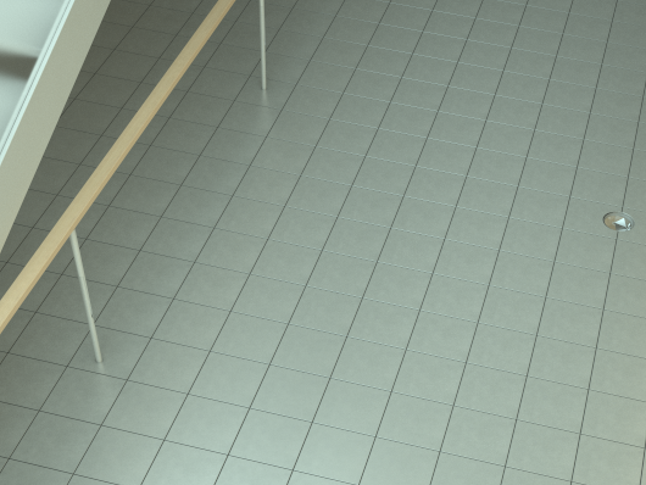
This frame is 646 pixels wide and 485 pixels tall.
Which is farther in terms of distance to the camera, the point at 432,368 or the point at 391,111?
the point at 391,111

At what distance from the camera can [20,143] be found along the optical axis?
4.58 meters

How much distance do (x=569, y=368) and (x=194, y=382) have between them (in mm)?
1944

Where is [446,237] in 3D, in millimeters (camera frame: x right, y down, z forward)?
(720, -21, 6256)

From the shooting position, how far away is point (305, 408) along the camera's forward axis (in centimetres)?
514

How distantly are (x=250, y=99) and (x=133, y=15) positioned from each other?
134cm

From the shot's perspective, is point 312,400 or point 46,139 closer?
point 46,139

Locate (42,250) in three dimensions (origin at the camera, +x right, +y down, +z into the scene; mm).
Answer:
(-1206, 51, 4683)

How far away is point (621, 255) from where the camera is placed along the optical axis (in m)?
6.16

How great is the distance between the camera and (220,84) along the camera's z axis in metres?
7.47

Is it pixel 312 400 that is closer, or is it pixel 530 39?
pixel 312 400

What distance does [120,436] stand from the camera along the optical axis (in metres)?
4.97

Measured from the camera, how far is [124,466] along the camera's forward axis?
15.8ft

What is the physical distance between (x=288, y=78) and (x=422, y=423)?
10.5 ft

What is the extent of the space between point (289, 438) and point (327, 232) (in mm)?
1616

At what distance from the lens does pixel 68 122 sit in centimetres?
707

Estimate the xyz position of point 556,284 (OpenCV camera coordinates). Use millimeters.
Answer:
(1310, 232, 5943)

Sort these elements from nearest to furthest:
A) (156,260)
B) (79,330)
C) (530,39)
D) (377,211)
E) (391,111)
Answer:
(79,330) < (156,260) < (377,211) < (391,111) < (530,39)

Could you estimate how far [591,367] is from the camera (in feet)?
17.8

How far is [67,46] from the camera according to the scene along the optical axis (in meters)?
4.89

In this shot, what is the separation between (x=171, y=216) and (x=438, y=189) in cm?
161

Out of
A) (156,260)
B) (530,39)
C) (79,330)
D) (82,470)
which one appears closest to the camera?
(82,470)

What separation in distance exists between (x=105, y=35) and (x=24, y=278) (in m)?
3.71
